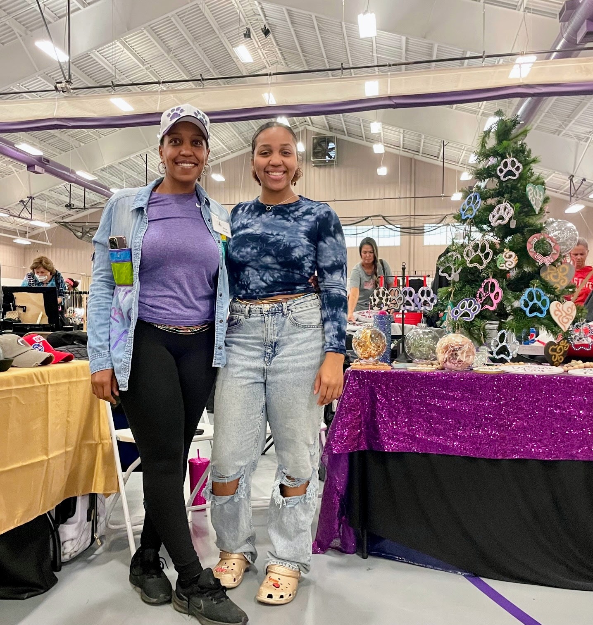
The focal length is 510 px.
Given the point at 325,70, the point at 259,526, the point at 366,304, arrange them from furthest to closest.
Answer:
the point at 325,70
the point at 366,304
the point at 259,526

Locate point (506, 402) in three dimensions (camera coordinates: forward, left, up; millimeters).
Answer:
(1663, -688, -294)

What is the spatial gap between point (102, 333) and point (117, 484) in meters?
0.80

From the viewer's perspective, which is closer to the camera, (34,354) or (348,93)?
(34,354)

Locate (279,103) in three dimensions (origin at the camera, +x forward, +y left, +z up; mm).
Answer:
(5004, 171, 2058)

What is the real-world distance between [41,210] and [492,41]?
1377 cm

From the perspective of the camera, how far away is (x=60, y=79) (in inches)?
342

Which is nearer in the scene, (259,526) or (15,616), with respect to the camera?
(15,616)

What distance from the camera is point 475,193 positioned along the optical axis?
6.65ft

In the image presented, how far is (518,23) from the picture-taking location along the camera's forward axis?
17.6 feet

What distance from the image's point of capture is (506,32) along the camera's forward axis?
5.47m

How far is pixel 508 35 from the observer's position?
5.47m

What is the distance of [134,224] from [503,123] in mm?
1523

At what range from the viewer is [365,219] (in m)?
13.4

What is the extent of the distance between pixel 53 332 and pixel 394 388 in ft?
9.50

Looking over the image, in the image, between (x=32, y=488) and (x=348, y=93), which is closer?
(x=32, y=488)

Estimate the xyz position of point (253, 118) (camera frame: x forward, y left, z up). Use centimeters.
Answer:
(519, 44, 198)

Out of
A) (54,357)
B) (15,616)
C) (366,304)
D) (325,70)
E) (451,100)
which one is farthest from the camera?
(325,70)

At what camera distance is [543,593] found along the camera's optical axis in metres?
1.58

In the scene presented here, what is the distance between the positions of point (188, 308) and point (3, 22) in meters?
7.24

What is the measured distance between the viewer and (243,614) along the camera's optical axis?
1360 mm

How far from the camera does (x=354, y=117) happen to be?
462 inches

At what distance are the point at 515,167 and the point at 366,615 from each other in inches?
64.7
